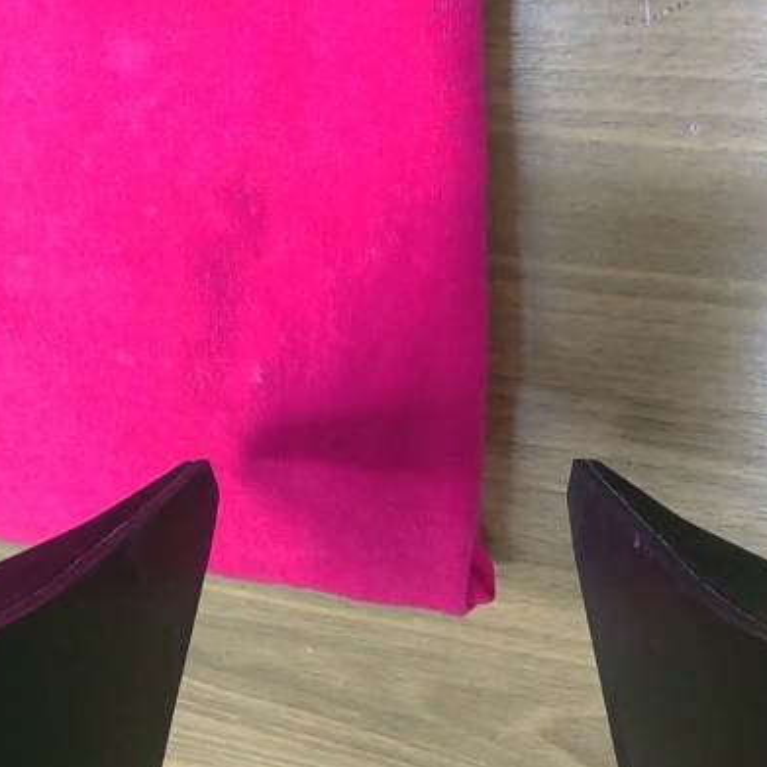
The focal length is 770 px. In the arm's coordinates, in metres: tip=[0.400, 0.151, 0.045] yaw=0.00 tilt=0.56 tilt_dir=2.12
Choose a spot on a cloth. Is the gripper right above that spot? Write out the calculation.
Cloth: at (136, 165)
Spot straight below the gripper: (405, 453)
Gap right in the image ≈ -0.057 m
Gap up in the image ≈ 0.056 m
Image right, in the arm's axes = (cos(yaw), sin(yaw)) = (cos(0.00), sin(0.00)) = (1.000, 0.000)
Image up, in the arm's axes = (-sin(yaw), cos(yaw)) = (0.000, 1.000)
Move = gap right × image right + gap up × image up = -0.057 × (1.000, 0.000) + 0.056 × (0.000, 1.000) = (-0.057, 0.056) m
Target = tip + move = (0.400, 0.151) + (-0.057, 0.056) = (0.343, 0.207) m
Length of the move = √((-0.057)² + 0.056²) = 0.080 m
Lined up (within 0.02 m)? 0.080 ≥ 0.02, so no
